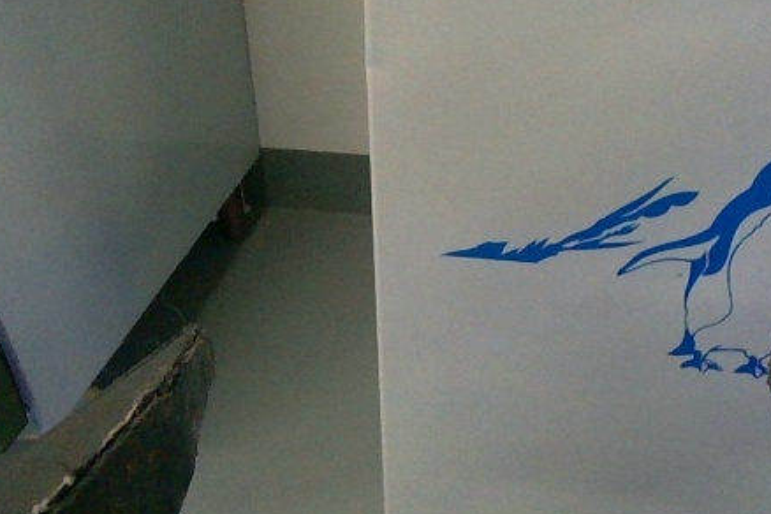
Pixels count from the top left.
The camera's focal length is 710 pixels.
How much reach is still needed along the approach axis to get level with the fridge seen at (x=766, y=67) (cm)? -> ~18.4 centimetres
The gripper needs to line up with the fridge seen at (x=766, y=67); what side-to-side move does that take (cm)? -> 12.3 centimetres right
